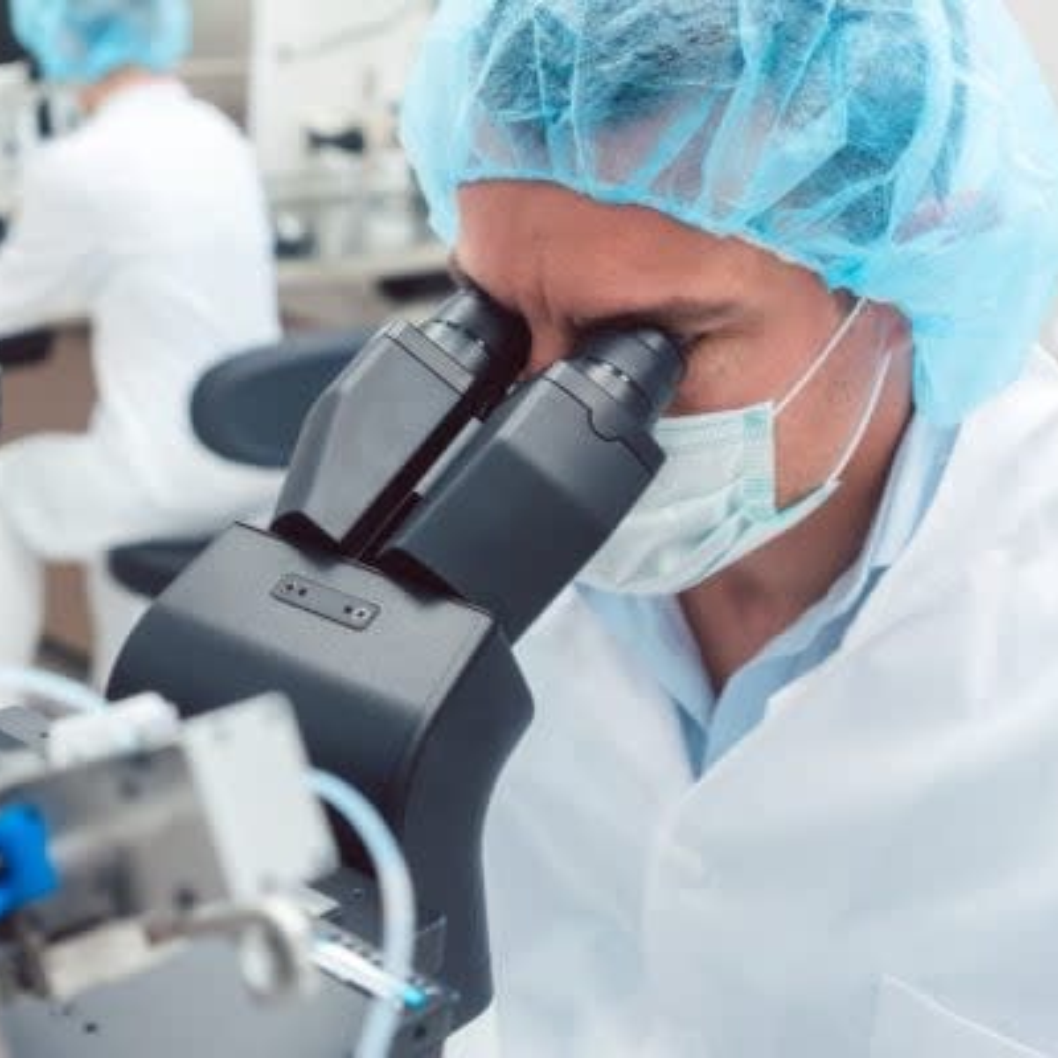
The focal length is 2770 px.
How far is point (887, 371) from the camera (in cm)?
140.2
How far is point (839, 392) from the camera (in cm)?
138.9
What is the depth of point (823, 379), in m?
1.381
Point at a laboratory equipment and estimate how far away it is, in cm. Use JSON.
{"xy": [419, 572], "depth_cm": 110.4}
